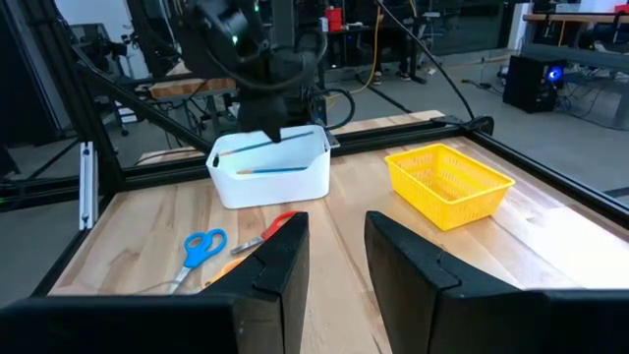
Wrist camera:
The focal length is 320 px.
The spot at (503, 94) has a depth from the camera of 132.0 in.
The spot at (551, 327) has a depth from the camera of 1.5 in.
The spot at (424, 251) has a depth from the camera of 3.0 in.
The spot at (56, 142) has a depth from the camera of 139.4 in.
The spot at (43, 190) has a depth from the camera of 23.5 in.
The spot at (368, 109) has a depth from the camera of 134.3 in.
